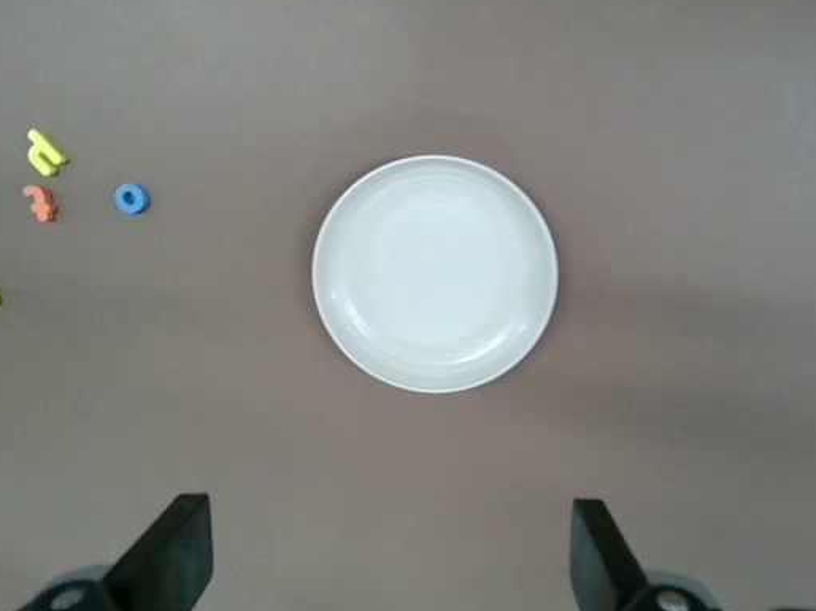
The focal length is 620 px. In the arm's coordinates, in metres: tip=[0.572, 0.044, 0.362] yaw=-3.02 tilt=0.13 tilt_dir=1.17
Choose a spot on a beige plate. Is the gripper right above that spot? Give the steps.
Beige plate: at (435, 272)
Where the gripper would land: (446, 263)
Offset right in the image ~ -0.010 m
Offset up in the image ~ -0.008 m
Image right, in the arm's axes = (cos(yaw), sin(yaw)) = (cos(-3.02), sin(-3.02)) = (-0.993, -0.121)
Image up, in the arm's axes = (-sin(yaw), cos(yaw)) = (0.121, -0.993)
Move = offset right * image right + offset up * image up = -0.010 * (-0.993, -0.121) + (-0.008) * (0.121, -0.993) = (0.009, 0.009) m
New position = tip + move = (0.572, 0.044) + (0.009, 0.009) = (0.581, 0.053) m
Length of the move = sqrt(0.009**2 + 0.009**2) = 0.013 m
Lined up (within 0.02 m)? 0.013 < 0.02, so yes
